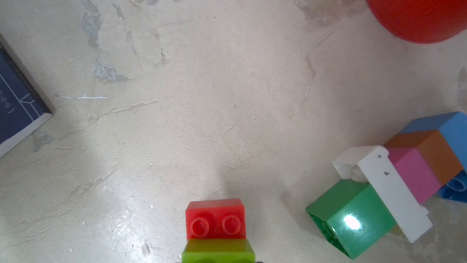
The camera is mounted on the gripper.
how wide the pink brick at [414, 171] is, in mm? 19
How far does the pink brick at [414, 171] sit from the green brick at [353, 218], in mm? 51
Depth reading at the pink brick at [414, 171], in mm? 139
